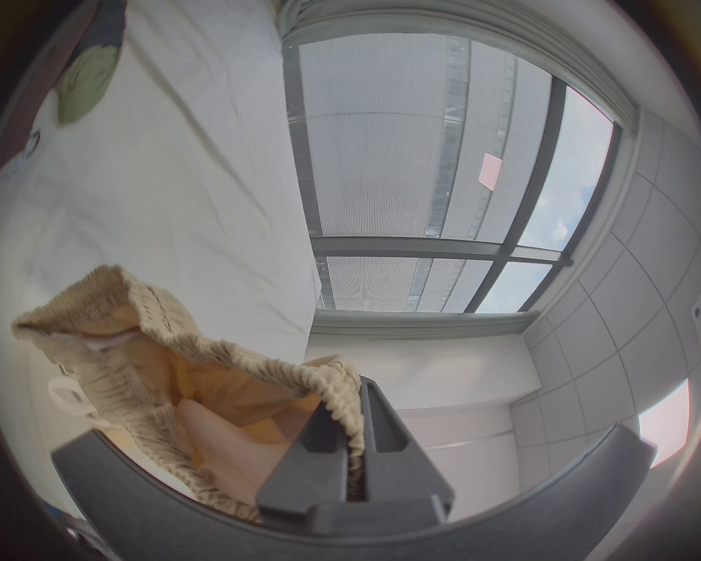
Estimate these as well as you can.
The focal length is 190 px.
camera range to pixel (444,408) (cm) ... 164.8
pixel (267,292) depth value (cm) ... 72.3
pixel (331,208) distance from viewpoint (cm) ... 127.2
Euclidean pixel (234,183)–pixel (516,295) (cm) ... 261.6
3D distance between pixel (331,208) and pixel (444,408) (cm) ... 221.1
